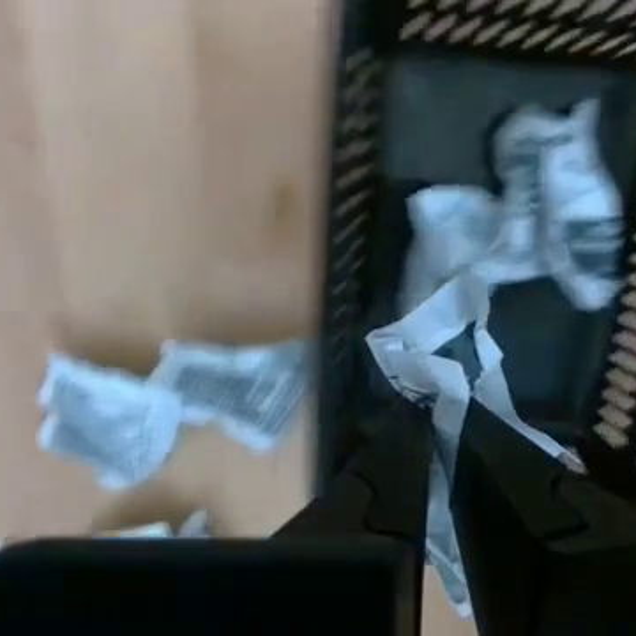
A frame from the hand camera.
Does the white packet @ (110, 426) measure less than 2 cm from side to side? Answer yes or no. no
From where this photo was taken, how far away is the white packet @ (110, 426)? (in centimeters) Roughly 19 cm.
